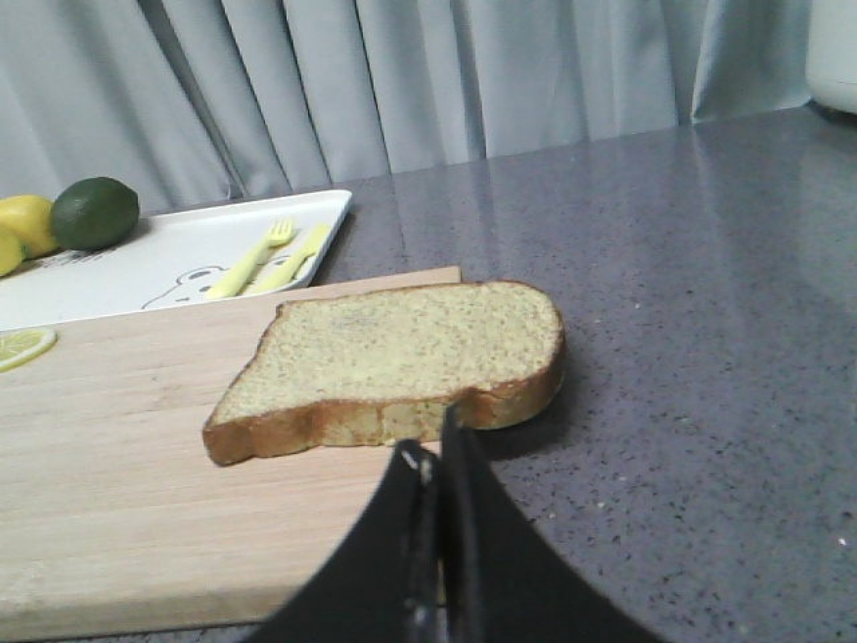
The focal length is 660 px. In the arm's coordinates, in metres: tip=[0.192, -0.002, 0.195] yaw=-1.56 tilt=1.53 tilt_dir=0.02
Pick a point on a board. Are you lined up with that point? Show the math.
Board: pixel (122, 469)
Where the gripper would land, going straight down: below the picture
Gap right in the picture ≈ -0.142 m
Gap up in the picture ≈ 0.128 m
Picture right, in the arm's axes = (cos(yaw), sin(yaw)) = (cos(-1.56), sin(-1.56)) = (0.011, -1.000)
Picture up, in the arm's axes = (-sin(yaw), cos(yaw)) = (1.000, 0.011)
Move = gap right · picture right + gap up · picture up = -0.142 · (0.011, -1.000) + 0.128 · (1.000, 0.011) = (0.126, 0.143) m
Goal = tip + move = (0.192, -0.002) + (0.126, 0.143) = (0.318, 0.141) m
Distance to move = √(0.126² + 0.143²) = 0.191 m
Lined up (within 0.02 m)? 0.191 ≥ 0.02, so no
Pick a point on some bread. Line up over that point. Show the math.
Bread: pixel (403, 354)
Where the gripper would land, going straight down: below the picture
Gap right in the picture ≈ -0.023 m
Gap up in the picture ≈ 0.155 m
Picture right, in the arm's axes = (cos(yaw), sin(yaw)) = (cos(-1.56), sin(-1.56)) = (0.011, -1.000)
Picture up, in the arm's axes = (-sin(yaw), cos(yaw)) = (1.000, 0.011)
Move = gap right · picture right + gap up · picture up = -0.023 · (0.011, -1.000) + 0.155 · (1.000, 0.011) = (0.155, 0.025) m
Goal = tip + move = (0.192, -0.002) + (0.155, 0.025) = (0.347, 0.023) m
Distance to move = √(0.155² + 0.025²) = 0.157 m
Lined up to begin with (within 0.02 m)? 0.157 ≥ 0.02, so no
